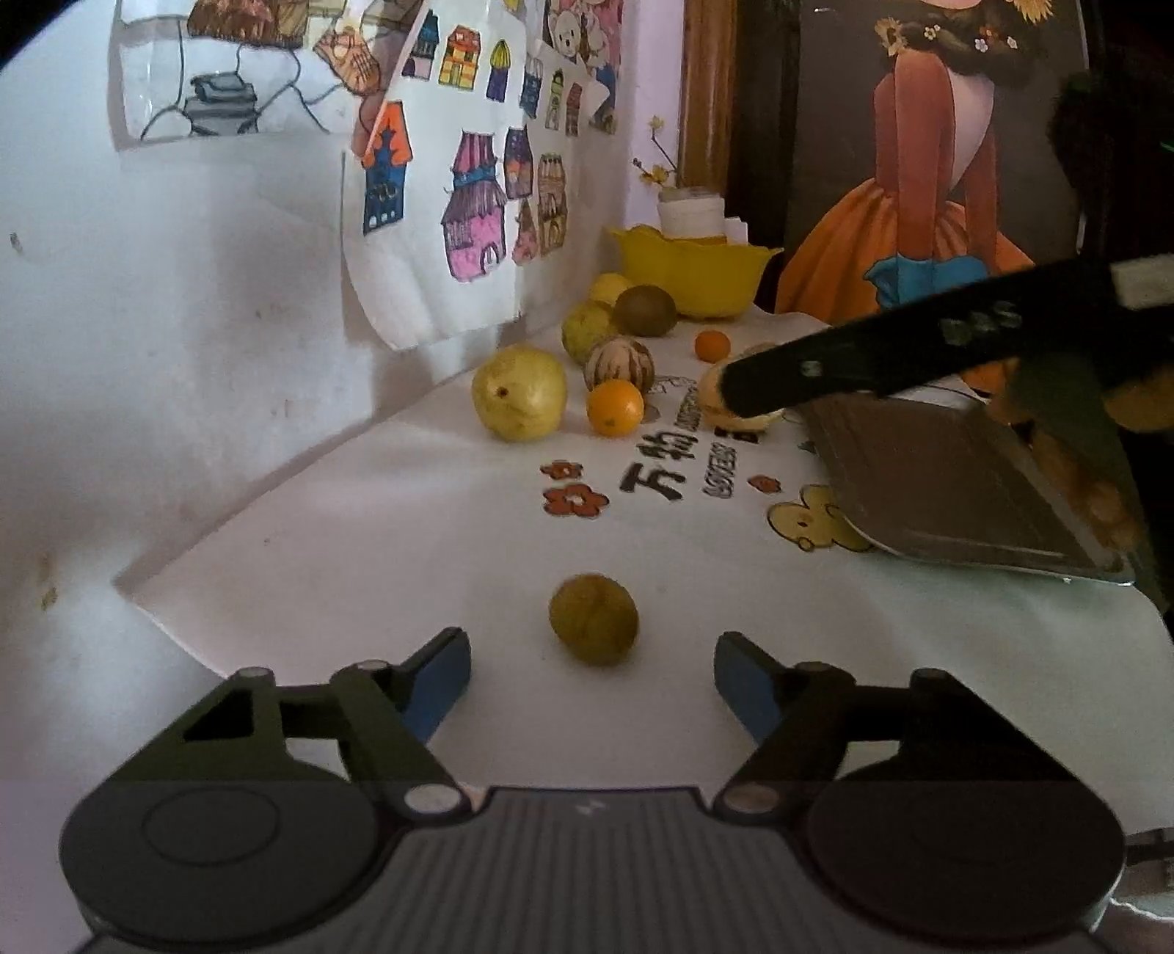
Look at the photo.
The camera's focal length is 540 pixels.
At a 65 mm opening, is the small olive-brown round fruit at (593, 610) too wide for the gripper fingers? True or false? Answer: false
Estimate the width of the orange at (613, 402): is it below 70 mm? True or false? Answer: true
Depth from the camera, the orange at (613, 402) as reference: is the small olive-brown round fruit at (593, 610) farther or closer? Answer: closer
Considering only the vertical axis of the image, is the orange at (613, 402) down or up from the small olive-brown round fruit at (593, 610)? Answer: up
